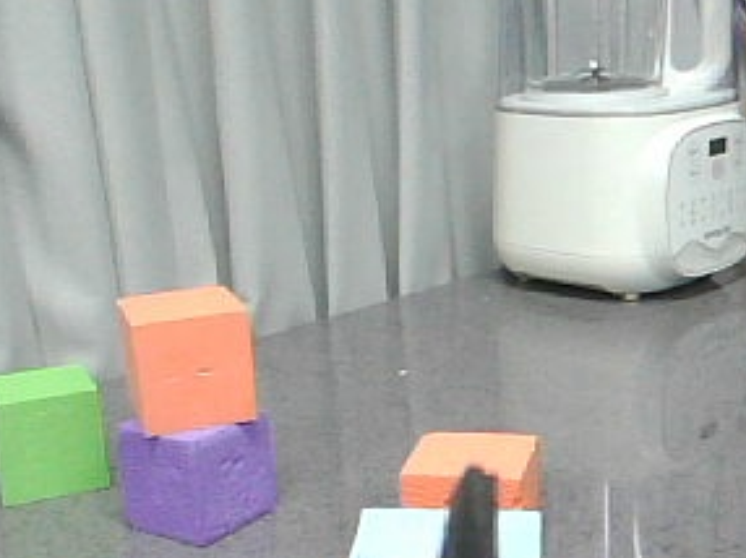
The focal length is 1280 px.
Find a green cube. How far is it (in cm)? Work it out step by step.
Position in the image: (45, 423)
Endpoints: (38, 371), (54, 495)
Size in pixels = √((54 - 38)² + (495 - 371)²) = 125 px
Real size ≈ 7.4 cm
Depth = focal length × real size / size in pixels = 1280 × 7.4 / 125 = 75.8 cm
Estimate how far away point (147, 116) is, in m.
0.955
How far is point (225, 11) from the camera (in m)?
0.974
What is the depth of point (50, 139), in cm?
89.7
